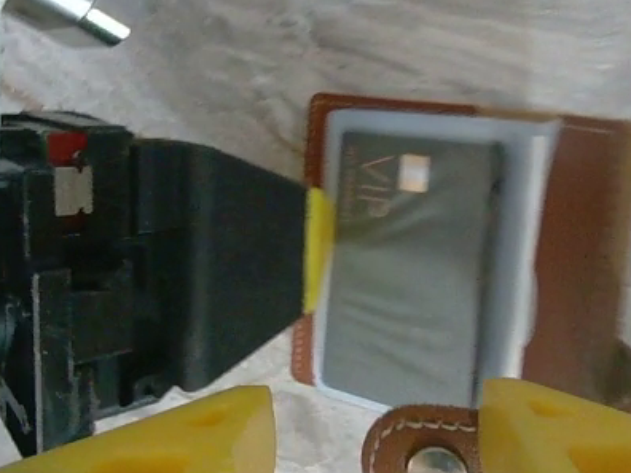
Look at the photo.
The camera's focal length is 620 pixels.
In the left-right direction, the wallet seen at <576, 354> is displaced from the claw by 6.0 cm right.
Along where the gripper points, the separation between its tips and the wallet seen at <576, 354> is 7.3 cm.
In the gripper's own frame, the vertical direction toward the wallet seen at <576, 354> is down.
